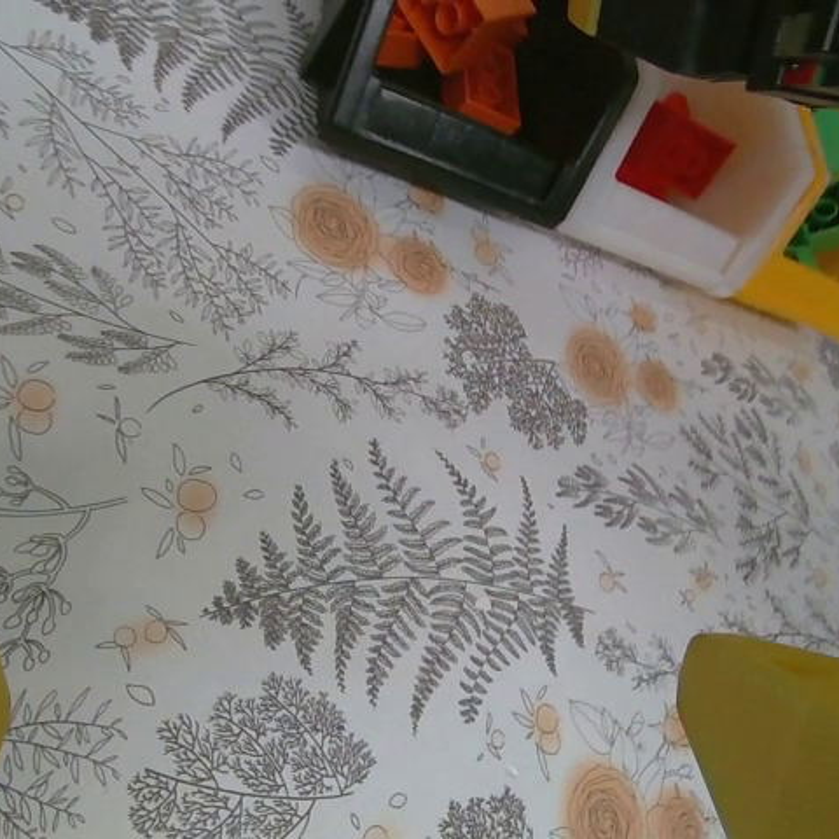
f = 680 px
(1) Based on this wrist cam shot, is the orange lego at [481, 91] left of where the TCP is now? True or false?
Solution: false
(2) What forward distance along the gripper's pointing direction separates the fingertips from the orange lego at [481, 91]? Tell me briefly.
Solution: Roughly 281 mm.
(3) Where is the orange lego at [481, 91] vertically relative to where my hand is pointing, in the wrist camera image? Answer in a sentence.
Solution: It's 72 mm up.
